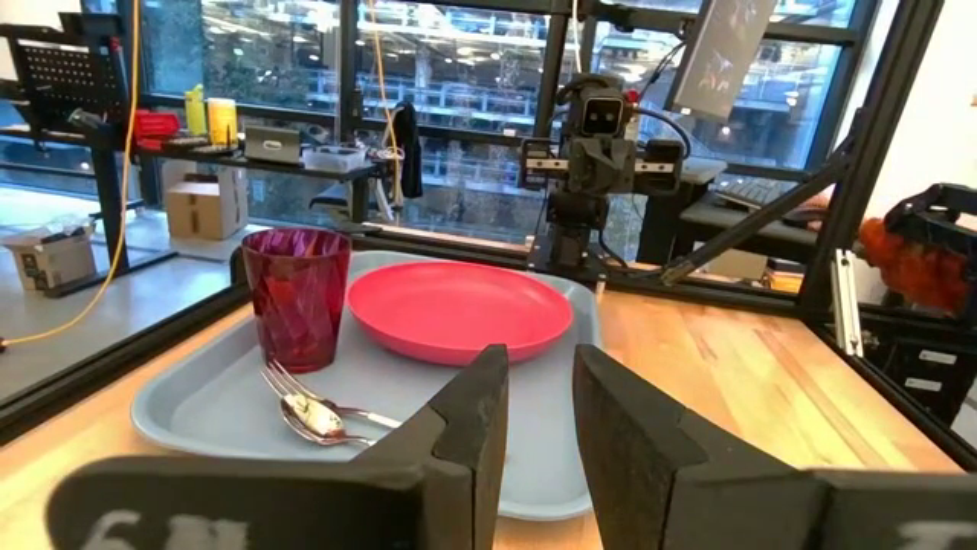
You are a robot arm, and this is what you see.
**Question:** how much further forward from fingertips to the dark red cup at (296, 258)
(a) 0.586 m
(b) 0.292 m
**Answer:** (b) 0.292 m

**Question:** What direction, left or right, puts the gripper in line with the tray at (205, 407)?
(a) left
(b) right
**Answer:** (a) left

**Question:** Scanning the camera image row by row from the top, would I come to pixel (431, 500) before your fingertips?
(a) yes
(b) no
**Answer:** (b) no

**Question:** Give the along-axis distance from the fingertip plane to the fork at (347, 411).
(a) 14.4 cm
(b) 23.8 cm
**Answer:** (b) 23.8 cm

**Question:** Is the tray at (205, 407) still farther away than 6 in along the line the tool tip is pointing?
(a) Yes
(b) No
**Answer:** (a) Yes

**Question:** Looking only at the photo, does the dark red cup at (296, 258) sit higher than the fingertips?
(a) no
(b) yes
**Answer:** (b) yes

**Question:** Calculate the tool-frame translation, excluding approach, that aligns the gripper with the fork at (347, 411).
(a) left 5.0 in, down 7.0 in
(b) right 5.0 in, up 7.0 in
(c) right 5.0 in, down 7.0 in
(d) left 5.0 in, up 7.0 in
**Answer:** (a) left 5.0 in, down 7.0 in

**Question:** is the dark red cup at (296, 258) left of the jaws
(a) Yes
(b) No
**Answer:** (a) Yes

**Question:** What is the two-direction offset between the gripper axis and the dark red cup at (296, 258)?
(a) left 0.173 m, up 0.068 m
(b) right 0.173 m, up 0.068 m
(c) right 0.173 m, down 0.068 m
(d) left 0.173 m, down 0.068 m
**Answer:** (d) left 0.173 m, down 0.068 m

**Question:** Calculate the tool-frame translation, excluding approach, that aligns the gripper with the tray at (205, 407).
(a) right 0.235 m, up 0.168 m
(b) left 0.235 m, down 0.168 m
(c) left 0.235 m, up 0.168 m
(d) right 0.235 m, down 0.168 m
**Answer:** (b) left 0.235 m, down 0.168 m

